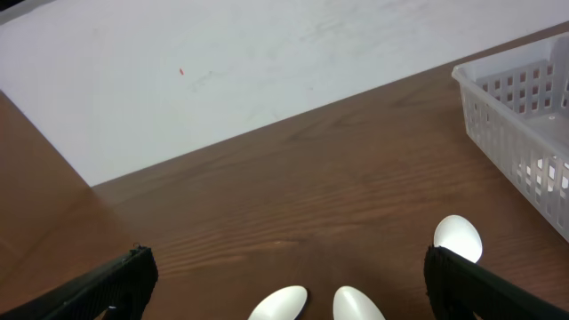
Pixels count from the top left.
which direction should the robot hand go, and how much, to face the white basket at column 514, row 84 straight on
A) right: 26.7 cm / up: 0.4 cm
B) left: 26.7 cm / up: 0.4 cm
A
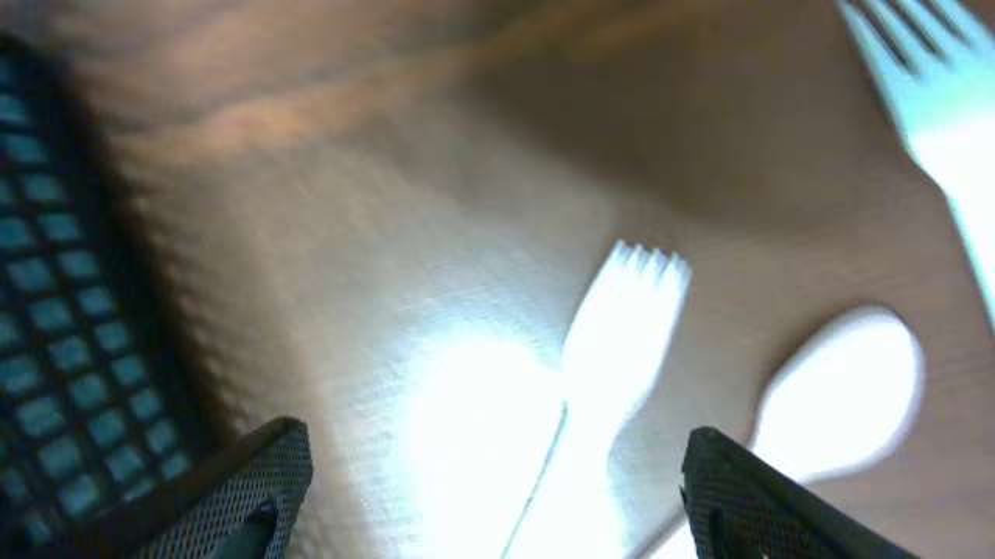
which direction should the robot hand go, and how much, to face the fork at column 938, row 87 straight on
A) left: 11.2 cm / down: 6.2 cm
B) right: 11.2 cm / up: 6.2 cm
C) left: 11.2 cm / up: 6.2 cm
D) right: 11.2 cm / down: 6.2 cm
B
